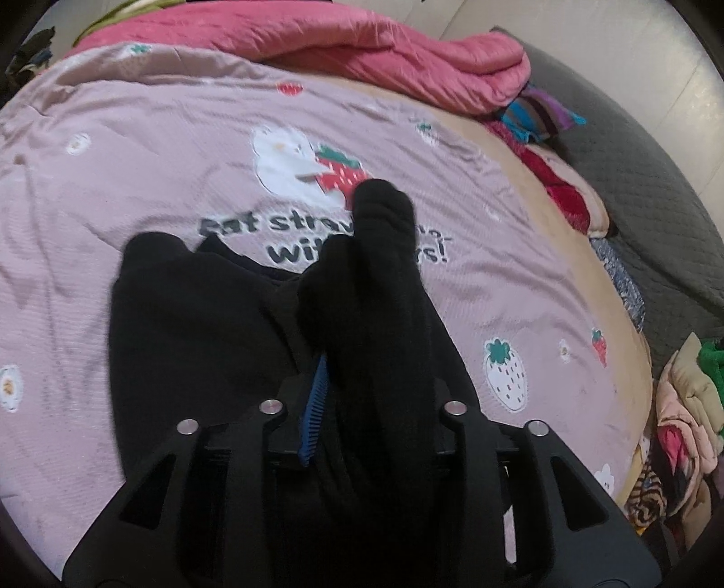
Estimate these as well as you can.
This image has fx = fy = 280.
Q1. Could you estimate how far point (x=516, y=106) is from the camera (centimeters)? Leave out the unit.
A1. 88.5

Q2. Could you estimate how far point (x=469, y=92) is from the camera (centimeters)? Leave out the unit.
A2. 77.3

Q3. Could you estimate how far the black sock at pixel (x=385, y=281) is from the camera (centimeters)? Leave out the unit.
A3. 10.6

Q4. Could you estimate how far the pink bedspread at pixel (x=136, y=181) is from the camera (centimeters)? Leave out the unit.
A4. 17.9

